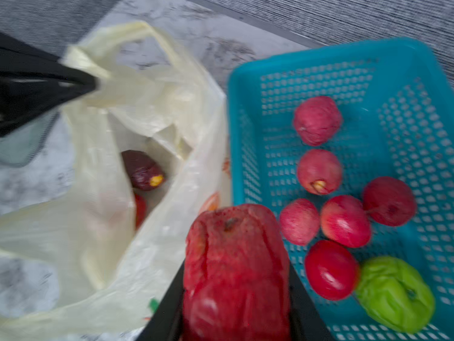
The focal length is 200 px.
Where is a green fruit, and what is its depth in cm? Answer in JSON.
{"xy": [395, 293], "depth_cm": 21.3}
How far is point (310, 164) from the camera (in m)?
0.281
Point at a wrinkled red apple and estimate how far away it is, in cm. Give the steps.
Position in the image: (234, 262)
Edges: (184, 273), (289, 273)
Apparent span = 289 - 184 = 105 px
Real span ~ 3.4 cm
Depth = focal length * real span / apparent span = 200 * 3.4 / 105 = 6.5 cm
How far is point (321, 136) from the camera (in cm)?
30.3
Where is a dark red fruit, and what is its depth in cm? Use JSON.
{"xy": [142, 170], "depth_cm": 32.1}
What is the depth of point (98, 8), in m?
0.543
